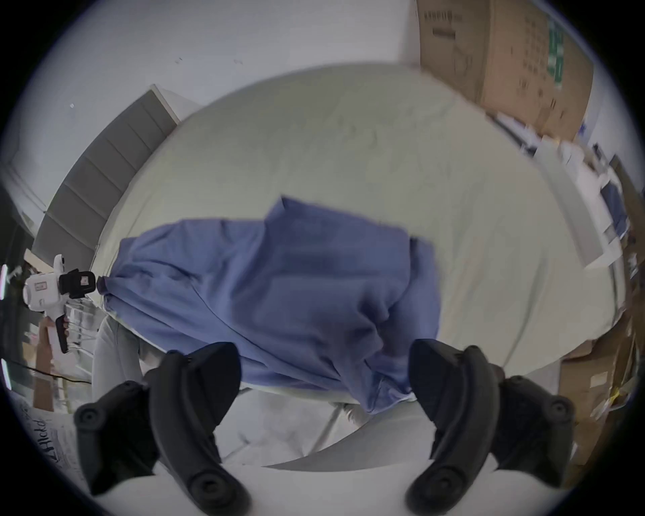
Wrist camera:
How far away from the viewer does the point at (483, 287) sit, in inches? Depth: 6.2 inches.
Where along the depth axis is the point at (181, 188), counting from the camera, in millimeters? That's 339 millimeters.
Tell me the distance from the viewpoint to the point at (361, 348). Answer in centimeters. Looks like 16.5 centimeters.
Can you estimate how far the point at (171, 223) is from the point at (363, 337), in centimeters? Best guess: 37.4 centimeters.
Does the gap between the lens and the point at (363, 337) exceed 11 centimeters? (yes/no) Yes
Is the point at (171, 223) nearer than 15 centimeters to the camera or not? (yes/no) No
